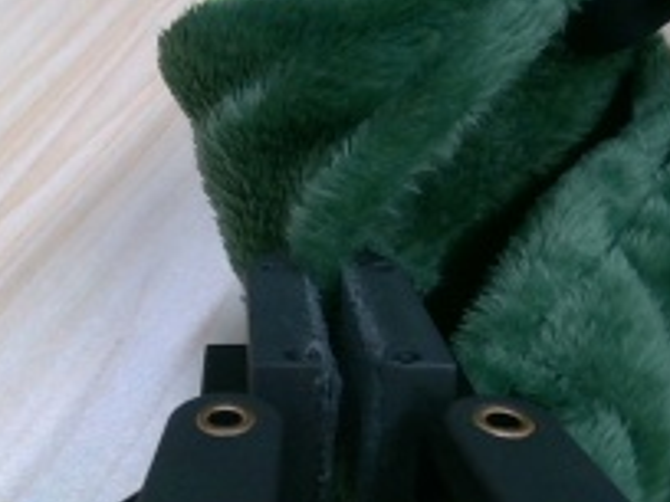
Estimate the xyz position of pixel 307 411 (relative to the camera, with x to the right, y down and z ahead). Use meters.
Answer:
(-0.003, 0.018, 0.080)

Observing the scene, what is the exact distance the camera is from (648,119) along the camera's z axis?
0.519 ft

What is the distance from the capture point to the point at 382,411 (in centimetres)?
8.0

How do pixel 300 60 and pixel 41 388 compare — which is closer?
pixel 300 60

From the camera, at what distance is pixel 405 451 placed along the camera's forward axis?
0.08m

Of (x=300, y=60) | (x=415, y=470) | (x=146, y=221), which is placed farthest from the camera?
(x=146, y=221)

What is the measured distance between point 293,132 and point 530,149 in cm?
5.5

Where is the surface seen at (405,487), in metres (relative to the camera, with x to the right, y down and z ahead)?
(0.008, 0.027, 0.082)

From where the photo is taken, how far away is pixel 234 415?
7.3 cm

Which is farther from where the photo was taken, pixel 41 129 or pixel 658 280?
pixel 41 129

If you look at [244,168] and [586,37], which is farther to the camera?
[586,37]

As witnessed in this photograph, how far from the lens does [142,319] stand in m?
0.18

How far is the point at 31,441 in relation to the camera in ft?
0.53

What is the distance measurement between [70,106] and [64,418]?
10.3 centimetres

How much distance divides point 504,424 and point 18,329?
0.14 meters

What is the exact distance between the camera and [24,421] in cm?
16.2

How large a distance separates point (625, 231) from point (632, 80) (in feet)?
0.15

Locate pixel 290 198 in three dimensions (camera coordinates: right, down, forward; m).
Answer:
(-0.008, -0.009, 0.119)

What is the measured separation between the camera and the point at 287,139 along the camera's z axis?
11.5cm

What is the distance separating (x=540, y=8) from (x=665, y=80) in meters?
0.08

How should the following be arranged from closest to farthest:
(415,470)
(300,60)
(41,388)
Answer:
1. (415,470)
2. (300,60)
3. (41,388)

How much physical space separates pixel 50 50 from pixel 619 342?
0.654 feet

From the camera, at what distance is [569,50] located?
146 mm
